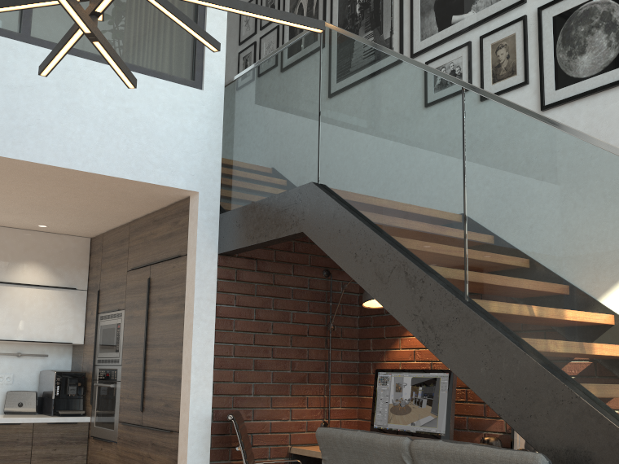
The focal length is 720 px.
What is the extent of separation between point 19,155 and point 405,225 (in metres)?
2.25

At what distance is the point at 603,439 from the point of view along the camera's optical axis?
7.82 ft

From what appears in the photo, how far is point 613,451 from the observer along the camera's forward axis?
92.5 inches

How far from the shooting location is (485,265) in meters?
2.95

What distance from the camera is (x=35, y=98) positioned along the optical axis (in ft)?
13.7

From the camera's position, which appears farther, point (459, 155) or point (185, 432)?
point (185, 432)

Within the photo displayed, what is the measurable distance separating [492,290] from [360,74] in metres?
1.46

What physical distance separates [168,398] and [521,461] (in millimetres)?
2833

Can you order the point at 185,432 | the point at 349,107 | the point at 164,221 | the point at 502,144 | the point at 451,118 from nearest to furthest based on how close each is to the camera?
the point at 502,144
the point at 451,118
the point at 349,107
the point at 185,432
the point at 164,221

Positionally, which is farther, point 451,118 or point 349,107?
point 349,107

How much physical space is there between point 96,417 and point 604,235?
5043mm

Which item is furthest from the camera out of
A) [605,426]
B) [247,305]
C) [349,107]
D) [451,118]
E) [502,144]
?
[247,305]

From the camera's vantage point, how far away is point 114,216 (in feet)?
18.1

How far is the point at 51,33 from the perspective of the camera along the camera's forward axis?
4.35 metres

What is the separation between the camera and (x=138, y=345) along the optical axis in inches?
206

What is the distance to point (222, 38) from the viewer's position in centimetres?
502

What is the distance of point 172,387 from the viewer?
469 cm

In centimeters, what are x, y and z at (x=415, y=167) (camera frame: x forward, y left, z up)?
(337, -49, 30)

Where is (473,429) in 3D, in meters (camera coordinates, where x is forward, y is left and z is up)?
(4.34, -0.99, -1.19)

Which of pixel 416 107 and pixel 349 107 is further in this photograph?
pixel 349 107

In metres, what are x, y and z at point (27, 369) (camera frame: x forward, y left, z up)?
(6.19, 2.46, -1.20)

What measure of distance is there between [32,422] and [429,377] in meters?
3.19

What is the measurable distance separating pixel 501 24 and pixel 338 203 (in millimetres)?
1788
